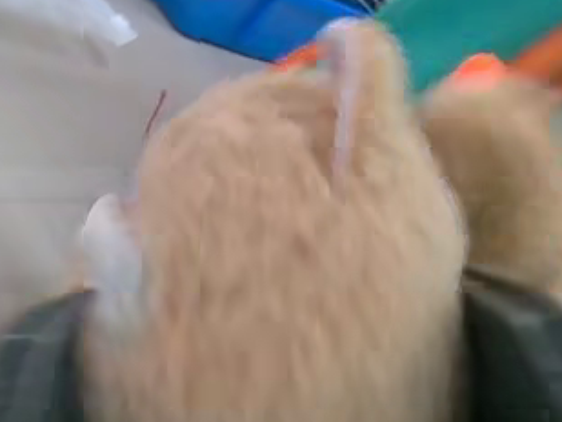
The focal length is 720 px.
- I'd like the distance from the camera to point 286,182. In mm, please. Answer in a sentence.
- Point 286,182 appears at a camera distance of 81 mm.
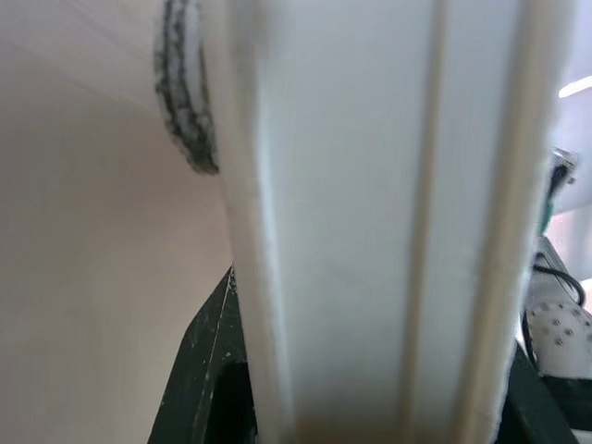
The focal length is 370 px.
- I'd like the distance from the camera to point 365,334. In mm, please. Answer in a sentence.
- Point 365,334 appears at a camera distance of 59 mm.
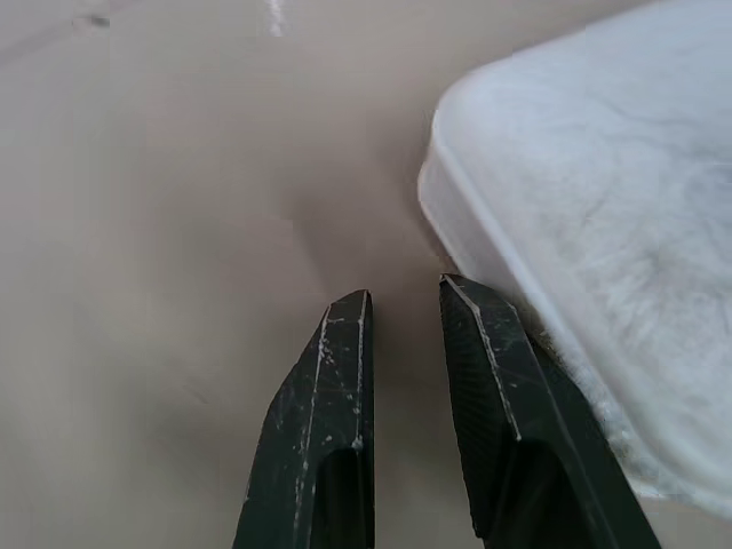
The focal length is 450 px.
- I'd like the distance from the camera to point 520,157. In mm, please. Answer in a sentence.
- Point 520,157 appears at a camera distance of 84 mm.
